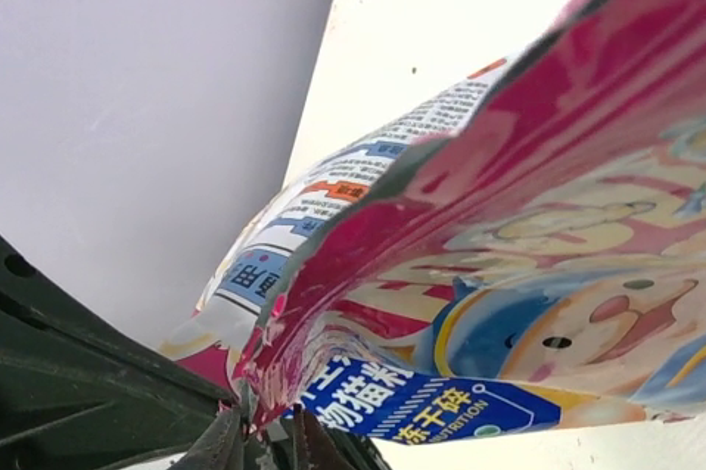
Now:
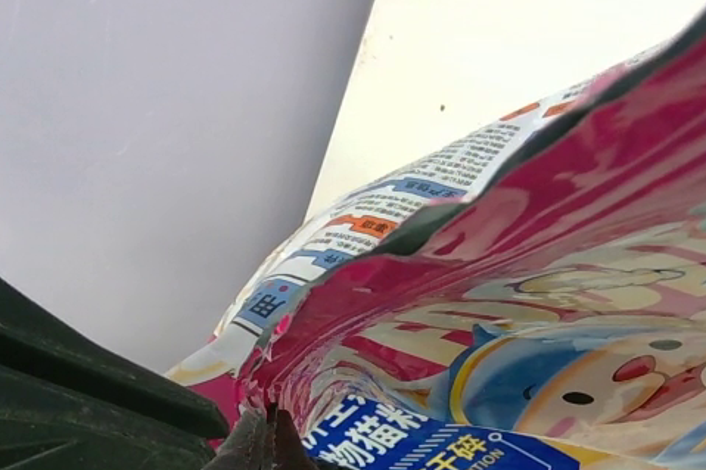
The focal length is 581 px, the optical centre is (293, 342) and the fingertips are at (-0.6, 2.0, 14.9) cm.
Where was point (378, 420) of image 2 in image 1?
[364, 380]
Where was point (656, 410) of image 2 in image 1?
[631, 345]
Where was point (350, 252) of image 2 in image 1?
[327, 218]
